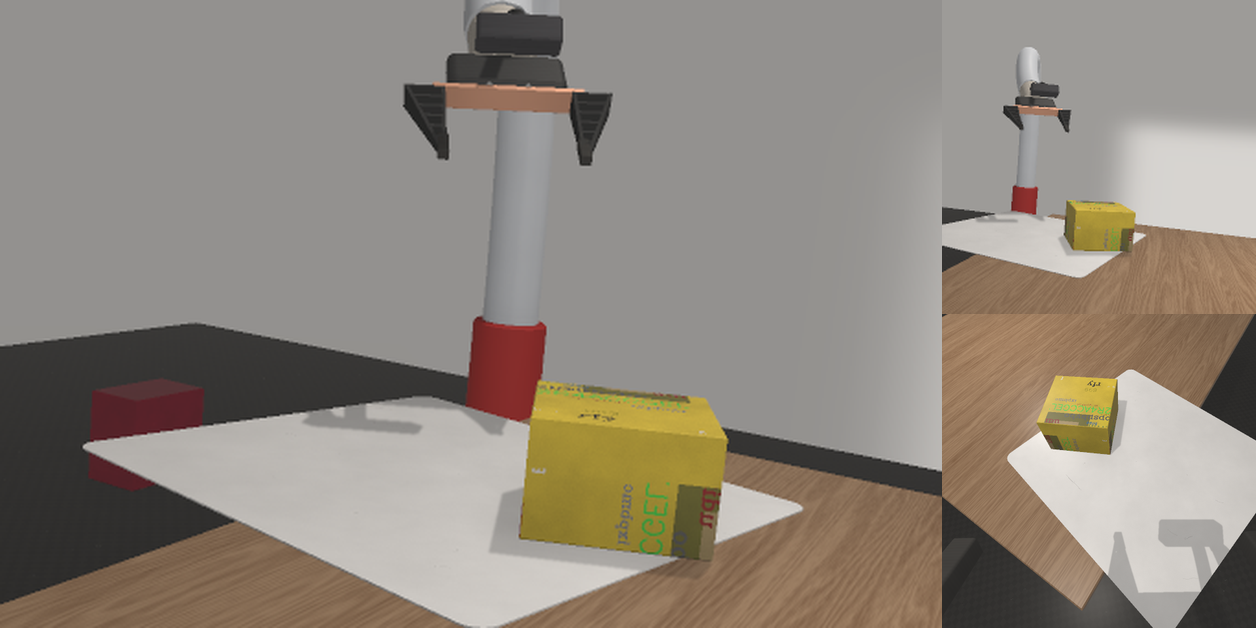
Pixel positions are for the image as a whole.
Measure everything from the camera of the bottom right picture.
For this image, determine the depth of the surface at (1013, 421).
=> The surface at (1013, 421) sits 41.9 cm from the camera.
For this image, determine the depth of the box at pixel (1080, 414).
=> The box at pixel (1080, 414) sits 31.1 cm from the camera.
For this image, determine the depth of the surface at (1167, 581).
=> The surface at (1167, 581) sits 25.5 cm from the camera.
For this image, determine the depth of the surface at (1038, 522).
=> The surface at (1038, 522) sits 31.4 cm from the camera.
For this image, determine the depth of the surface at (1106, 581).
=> The surface at (1106, 581) sits 109.3 cm from the camera.
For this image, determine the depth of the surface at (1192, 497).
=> The surface at (1192, 497) sits 30.4 cm from the camera.
